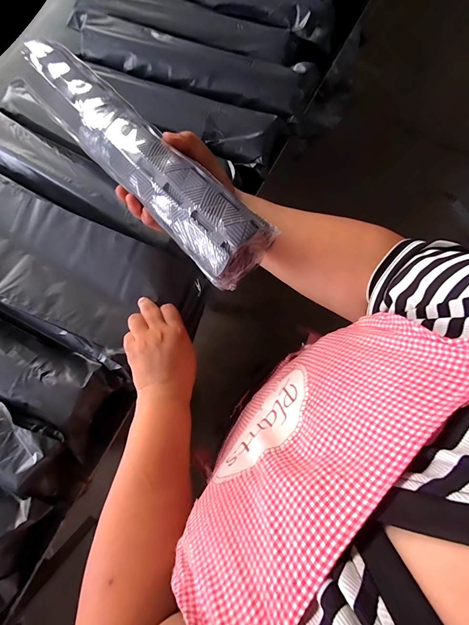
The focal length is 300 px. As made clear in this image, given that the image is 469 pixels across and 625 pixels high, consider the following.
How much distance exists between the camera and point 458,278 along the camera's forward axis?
247mm

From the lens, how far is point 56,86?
355mm

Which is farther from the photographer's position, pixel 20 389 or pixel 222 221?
pixel 20 389

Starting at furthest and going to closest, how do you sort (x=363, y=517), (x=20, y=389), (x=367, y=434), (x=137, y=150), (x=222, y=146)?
(x=222, y=146)
(x=20, y=389)
(x=137, y=150)
(x=367, y=434)
(x=363, y=517)

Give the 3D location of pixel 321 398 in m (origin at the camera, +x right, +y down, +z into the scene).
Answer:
(0.071, 0.071, 0.247)

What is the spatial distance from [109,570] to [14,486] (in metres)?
0.226

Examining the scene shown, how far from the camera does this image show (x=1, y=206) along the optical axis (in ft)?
1.467

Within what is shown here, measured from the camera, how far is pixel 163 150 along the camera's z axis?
0.307 meters

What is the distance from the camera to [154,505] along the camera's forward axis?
28.9cm

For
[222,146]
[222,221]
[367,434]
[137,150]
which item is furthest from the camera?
[222,146]

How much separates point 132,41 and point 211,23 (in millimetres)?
144

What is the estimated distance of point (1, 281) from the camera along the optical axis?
0.417 meters

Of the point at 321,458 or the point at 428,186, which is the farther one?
the point at 428,186

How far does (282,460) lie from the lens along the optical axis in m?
0.227

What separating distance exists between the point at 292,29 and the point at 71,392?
70.5 cm

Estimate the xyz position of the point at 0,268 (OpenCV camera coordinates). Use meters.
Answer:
(-0.330, -0.062, 0.424)

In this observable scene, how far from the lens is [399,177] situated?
139.0 cm

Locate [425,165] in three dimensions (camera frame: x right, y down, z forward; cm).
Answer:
(85.2, -65.6, 134.2)

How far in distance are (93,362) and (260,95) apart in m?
0.506

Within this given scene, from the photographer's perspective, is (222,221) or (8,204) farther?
(8,204)

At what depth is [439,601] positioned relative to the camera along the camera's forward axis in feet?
0.441

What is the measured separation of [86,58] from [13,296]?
1.492 feet

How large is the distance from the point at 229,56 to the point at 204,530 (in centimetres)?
64.9
